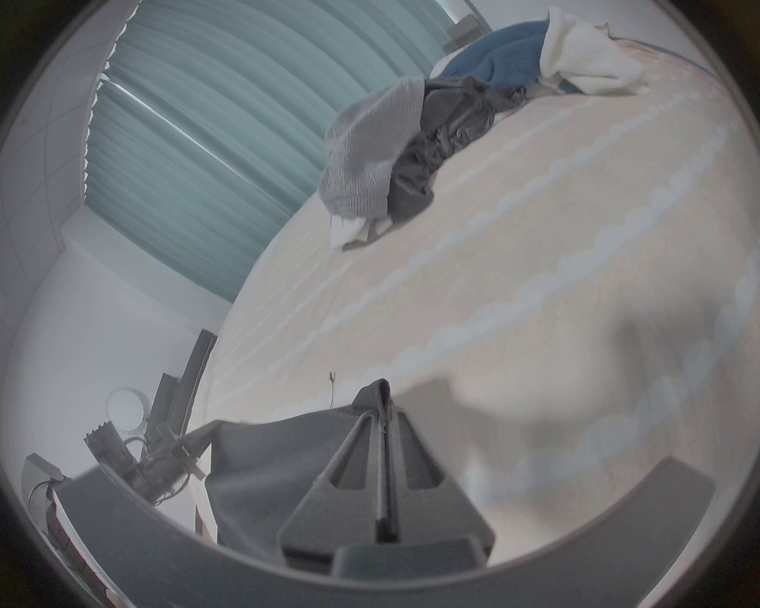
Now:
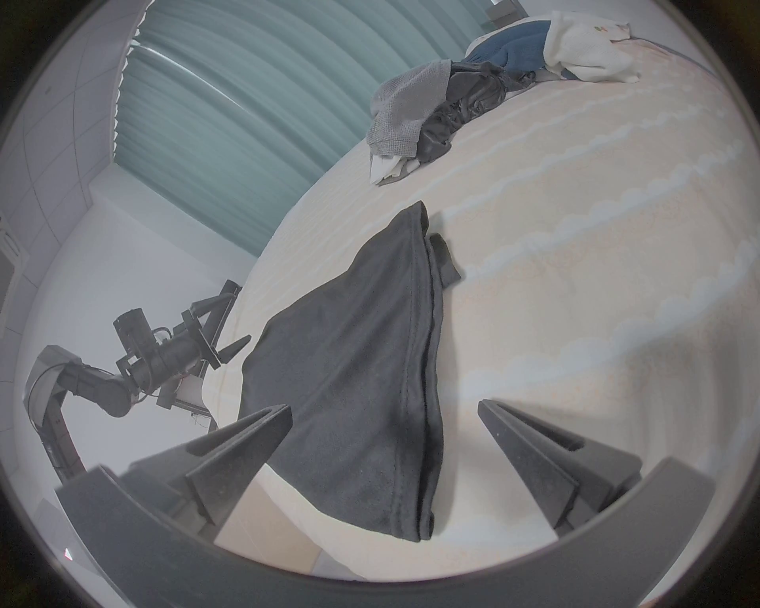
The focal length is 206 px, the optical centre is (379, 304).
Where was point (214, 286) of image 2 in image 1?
[189, 336]
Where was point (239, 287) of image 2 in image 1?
[213, 340]
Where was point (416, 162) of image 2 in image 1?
[388, 220]
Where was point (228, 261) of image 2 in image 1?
[202, 309]
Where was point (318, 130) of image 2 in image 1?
[283, 169]
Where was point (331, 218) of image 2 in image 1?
[292, 286]
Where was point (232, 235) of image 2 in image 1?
[204, 281]
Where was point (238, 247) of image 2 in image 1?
[211, 294]
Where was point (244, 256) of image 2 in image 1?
[218, 302]
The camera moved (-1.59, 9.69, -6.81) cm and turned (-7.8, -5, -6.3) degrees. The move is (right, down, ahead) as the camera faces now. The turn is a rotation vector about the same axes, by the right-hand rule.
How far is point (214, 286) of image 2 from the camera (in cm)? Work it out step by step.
In image 1: (189, 336)
Lens distortion: too large to triangulate
Depth by eye ≈ 217.8 cm
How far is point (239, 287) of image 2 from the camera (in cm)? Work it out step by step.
In image 1: (213, 340)
Lens distortion: too large to triangulate
Depth by eye ≈ 226.5 cm
